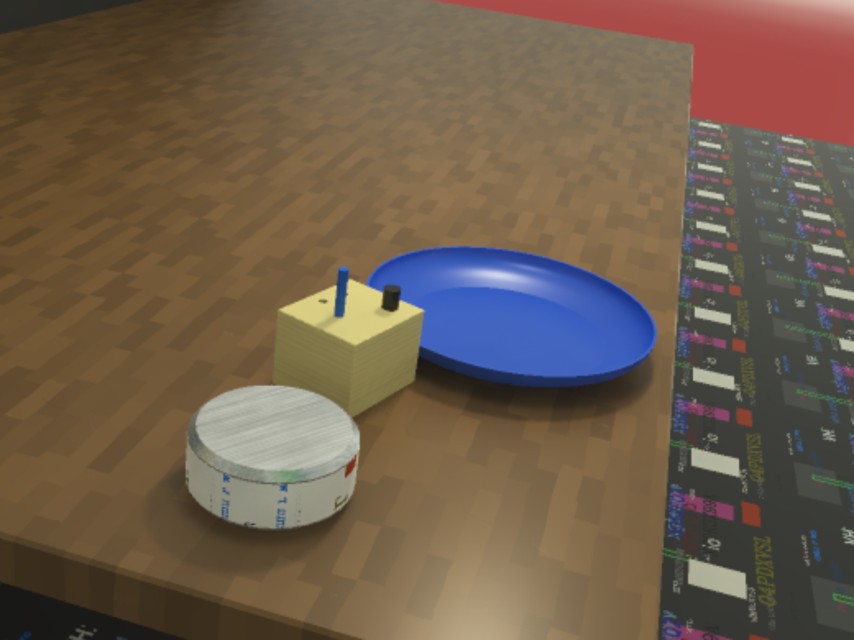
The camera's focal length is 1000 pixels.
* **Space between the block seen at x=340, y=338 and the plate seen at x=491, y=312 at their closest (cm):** 0.3 cm
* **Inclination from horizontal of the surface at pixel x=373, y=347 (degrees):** 89°
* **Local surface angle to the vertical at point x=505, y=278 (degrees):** 66°
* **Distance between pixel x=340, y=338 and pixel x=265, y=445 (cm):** 9.7 cm
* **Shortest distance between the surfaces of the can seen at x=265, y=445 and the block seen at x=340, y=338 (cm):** 3.3 cm
